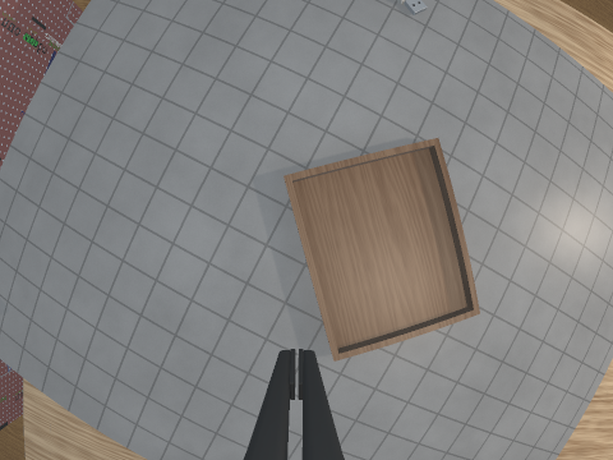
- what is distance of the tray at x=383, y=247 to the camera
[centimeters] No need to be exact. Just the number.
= 24
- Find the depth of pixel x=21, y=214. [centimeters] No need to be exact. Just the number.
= 23
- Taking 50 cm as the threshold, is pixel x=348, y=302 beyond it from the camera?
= no
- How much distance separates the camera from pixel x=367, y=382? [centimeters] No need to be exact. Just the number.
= 24
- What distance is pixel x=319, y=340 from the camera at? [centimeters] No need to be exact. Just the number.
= 24
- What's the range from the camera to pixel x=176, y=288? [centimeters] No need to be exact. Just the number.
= 23
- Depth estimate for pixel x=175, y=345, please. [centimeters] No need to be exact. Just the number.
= 24
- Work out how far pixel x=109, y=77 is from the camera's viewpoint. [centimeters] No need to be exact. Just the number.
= 23
